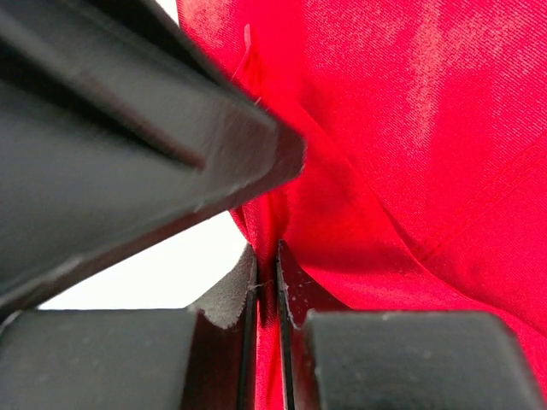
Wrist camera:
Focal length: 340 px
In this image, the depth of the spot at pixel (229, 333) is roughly 61 mm.
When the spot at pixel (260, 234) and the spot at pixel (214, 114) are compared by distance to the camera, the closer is the spot at pixel (214, 114).
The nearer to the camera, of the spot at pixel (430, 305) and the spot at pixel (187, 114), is the spot at pixel (187, 114).
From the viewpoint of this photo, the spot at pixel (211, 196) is 65 mm away.
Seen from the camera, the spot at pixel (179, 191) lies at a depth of 61 mm.
